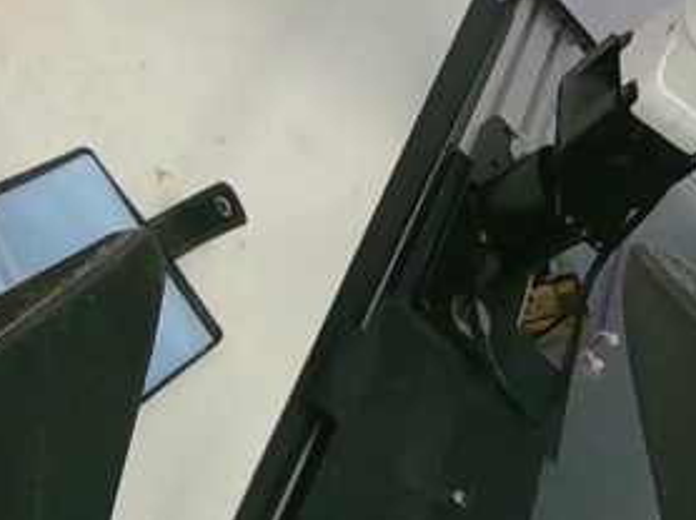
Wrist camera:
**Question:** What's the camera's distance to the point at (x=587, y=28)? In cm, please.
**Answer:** ~82.4 cm

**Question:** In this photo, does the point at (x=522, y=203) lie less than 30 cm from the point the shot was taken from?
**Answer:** no

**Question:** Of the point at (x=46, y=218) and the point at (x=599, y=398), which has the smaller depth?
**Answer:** the point at (x=46, y=218)

